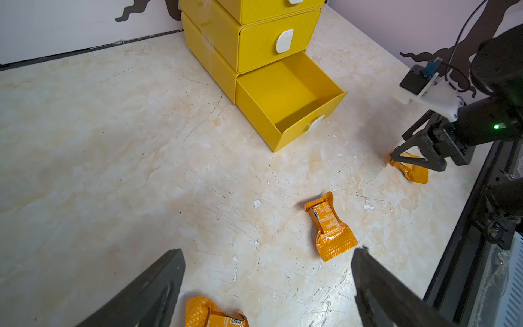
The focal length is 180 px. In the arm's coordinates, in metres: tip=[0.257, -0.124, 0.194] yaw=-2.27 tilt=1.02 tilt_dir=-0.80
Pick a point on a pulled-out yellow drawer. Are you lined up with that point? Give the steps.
Pulled-out yellow drawer: at (286, 96)
Where the gripper would land if it went straight down: (242, 268)
Offset right in the picture: about 0.082 m
Offset up in the picture: about 0.319 m
Picture right, in the arm's axes = (cos(yaw), sin(yaw)) = (cos(-2.27), sin(-2.27)) = (-0.644, -0.765)
Picture up, in the arm's axes = (-sin(yaw), cos(yaw)) = (0.765, -0.644)
Move = offset right * picture right + offset up * picture up = 0.082 * (-0.644, -0.765) + 0.319 * (0.765, -0.644) = (0.191, -0.268) m
Target = tip + move = (0.257, -0.124) + (0.191, -0.268) = (0.448, -0.392) m
Distance to move = sqrt(0.191^2 + (-0.268)^2) = 0.329 m
Lined up (within 0.02 m)? 0.329 >= 0.02, so no
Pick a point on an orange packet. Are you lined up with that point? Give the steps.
Orange packet: at (336, 240)
Where the gripper would land if it went straight down: (242, 268)
Offset right in the picture: about 0.141 m
Offset up in the picture: about 0.035 m
Picture right, in the arm's axes = (cos(yaw), sin(yaw)) = (cos(-2.27), sin(-2.27)) = (-0.644, -0.765)
Picture up, in the arm's axes = (-sin(yaw), cos(yaw)) = (0.765, -0.644)
Move = offset right * picture right + offset up * picture up = 0.141 * (-0.644, -0.765) + 0.035 * (0.765, -0.644) = (-0.064, -0.130) m
Target = tip + move = (0.257, -0.124) + (-0.064, -0.130) = (0.193, -0.254) m
Distance to move = sqrt((-0.064)^2 + (-0.130)^2) = 0.145 m
Lined up (within 0.02 m)? 0.145 >= 0.02, so no
